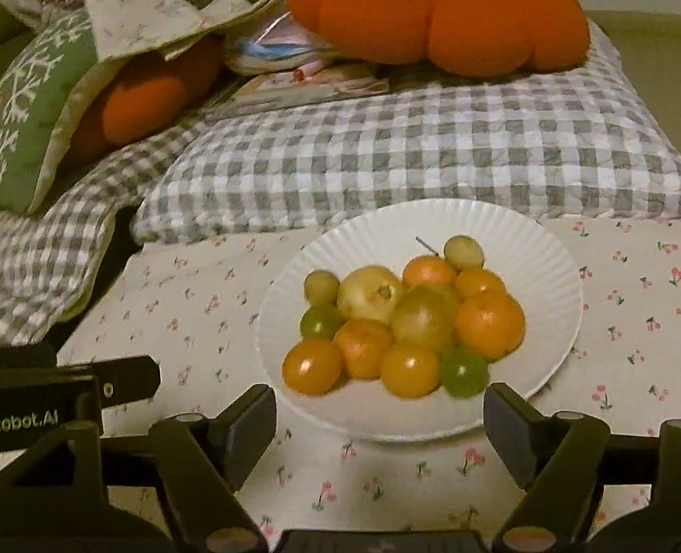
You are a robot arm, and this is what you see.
Checking: how far is pixel (65, 149) from the orange pumpkin pillow at (438, 7) (centimeters)?
47.5 centimeters
What's the z-distance of the white ribbed plate at (546, 251) from the camera (centimeters)?
31.8 centimeters
Is pixel (65, 149) further away from the camera than the orange pumpkin pillow at (438, 7)?
yes
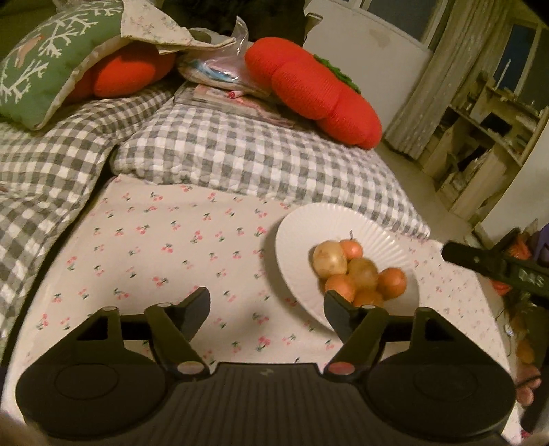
Checking: how far is the checked pillow at (257, 158) from the cherry cloth at (154, 247) (centimeters)?
19.8 centimeters
What's the z-distance of the checked pillow at (257, 158) from the camera (centimeters)?
37.3 centimeters
Is pixel (281, 353) further away from the camera than the cherry cloth at (154, 247)?
no
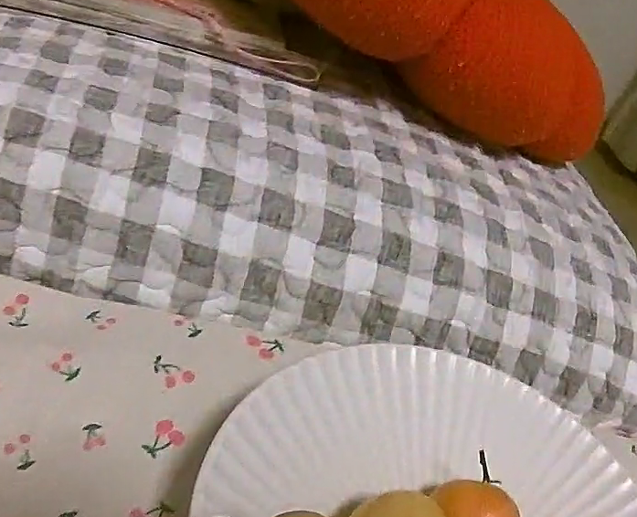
Checking: how far is pixel (429, 419) from pixel (75, 33) (centimeters)?
27.5 centimeters
What's the z-distance of pixel (429, 419) from the camera (centimeters)?
27.0 centimeters
Is pixel (621, 321) further away from the camera than pixel (136, 471)?
yes
